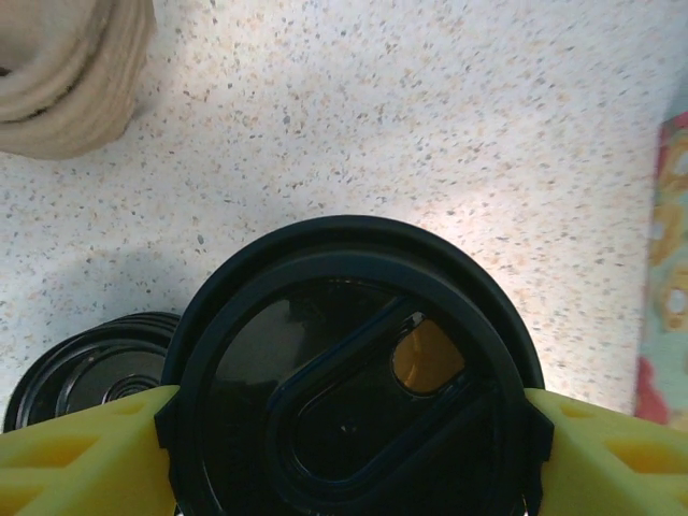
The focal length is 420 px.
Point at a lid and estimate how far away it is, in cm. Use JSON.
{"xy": [352, 364], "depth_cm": 8.7}
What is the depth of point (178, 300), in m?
0.237
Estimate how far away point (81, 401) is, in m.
0.189
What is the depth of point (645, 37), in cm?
25.4
